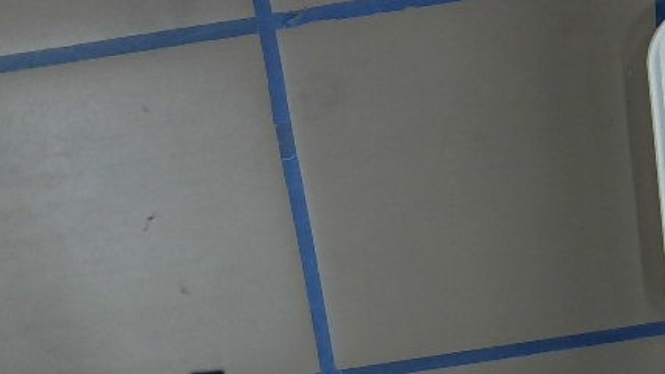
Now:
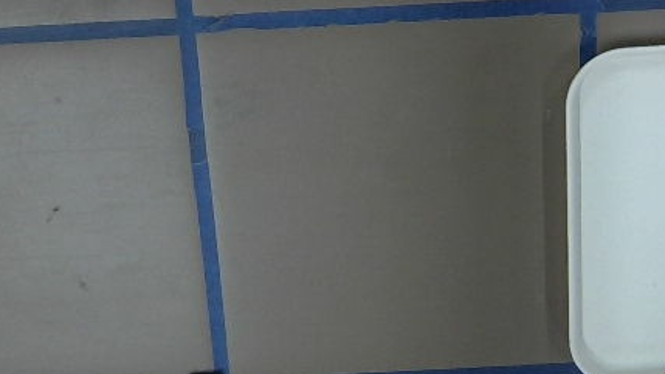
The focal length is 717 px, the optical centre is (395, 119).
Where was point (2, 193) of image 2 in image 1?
[97, 207]
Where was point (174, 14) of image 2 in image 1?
[252, 13]
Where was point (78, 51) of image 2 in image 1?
[162, 60]
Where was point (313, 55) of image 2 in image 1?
[393, 39]
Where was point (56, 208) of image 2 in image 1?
[152, 217]
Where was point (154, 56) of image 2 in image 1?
[236, 57]
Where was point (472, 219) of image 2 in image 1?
[561, 187]
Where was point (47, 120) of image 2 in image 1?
[136, 130]
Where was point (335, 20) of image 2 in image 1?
[412, 3]
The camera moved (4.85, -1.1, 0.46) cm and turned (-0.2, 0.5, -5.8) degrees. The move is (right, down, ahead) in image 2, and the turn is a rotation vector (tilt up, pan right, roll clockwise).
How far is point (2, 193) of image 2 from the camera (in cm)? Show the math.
Same point in image 1: (97, 207)
Lens distortion: small
Corrected for the turn = (97, 207) rotated by (0.2, -0.5, 5.8) degrees = (82, 174)
Disparity in x = 82 - 2 = 80 px
Pixels from centre = 82 - 395 = -313 px
Depth = (focal length * move right - pixels from centre * move ahead) / disparity = (717 * 4.85 - (-313) * 0.46) / 80 = (3477.45 - (-143.98)) / 80 = 3621.43 / 80 = 45.3 cm
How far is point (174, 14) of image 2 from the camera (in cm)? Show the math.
Same point in image 1: (252, 13)
Lens distortion: small
Corrected for the turn = (252, 13) rotated by (0.2, -0.5, 5.8) degrees = (257, -4)
Disparity in x = 257 - 174 = 83 px
Pixels from centre = 257 - 395 = -138 px
Depth = (focal length * move right - pixels from centre * move ahead) / disparity = (717 * 4.85 - (-138) * 0.46) / 83 = (3477.45 - (-63.48)) / 83 = 3540.93 / 83 = 42.7 cm
